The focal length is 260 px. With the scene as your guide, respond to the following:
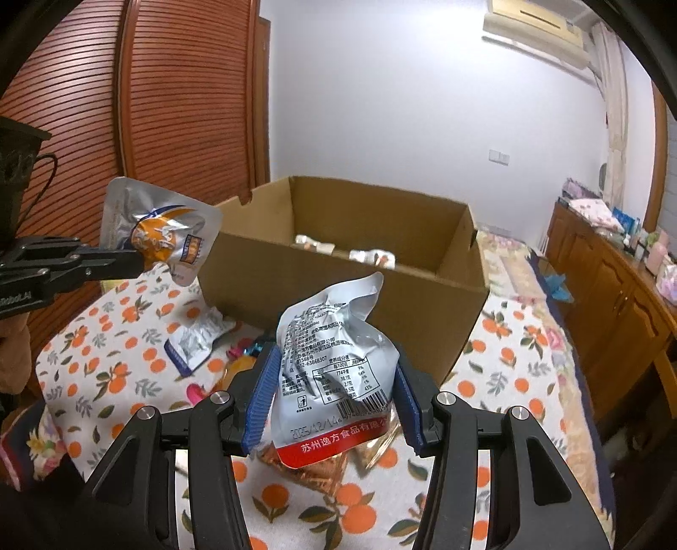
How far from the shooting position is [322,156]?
205.6 centimetres

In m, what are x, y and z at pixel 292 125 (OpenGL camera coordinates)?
(-0.341, 1.351, -1.977)

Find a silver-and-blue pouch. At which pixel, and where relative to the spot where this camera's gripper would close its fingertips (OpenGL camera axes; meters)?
(195, 343), offset (-0.151, -0.033, -0.123)

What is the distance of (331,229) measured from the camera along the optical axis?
44.9cm

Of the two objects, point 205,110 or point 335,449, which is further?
point 205,110

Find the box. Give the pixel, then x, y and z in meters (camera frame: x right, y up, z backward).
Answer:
(324, 268), at (-0.005, 0.009, -0.204)

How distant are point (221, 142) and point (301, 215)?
0.852 meters

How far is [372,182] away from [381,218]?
70.72 inches

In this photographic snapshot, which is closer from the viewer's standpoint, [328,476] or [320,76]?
[328,476]

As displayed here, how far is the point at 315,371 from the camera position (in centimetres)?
10.0

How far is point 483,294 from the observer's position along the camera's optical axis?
160mm

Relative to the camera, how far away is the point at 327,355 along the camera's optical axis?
0.333ft

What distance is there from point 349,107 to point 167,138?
5.018 ft

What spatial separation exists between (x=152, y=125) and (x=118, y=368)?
2.776 feet

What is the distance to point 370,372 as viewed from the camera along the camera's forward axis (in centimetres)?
9.5

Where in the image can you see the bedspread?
(106, 381)

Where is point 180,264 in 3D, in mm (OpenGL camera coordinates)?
(-104, 11, -159)

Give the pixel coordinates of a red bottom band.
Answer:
(336, 442)

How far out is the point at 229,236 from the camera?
22.8 centimetres

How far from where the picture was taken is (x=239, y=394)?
0.079 meters

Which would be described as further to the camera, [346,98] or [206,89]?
[346,98]
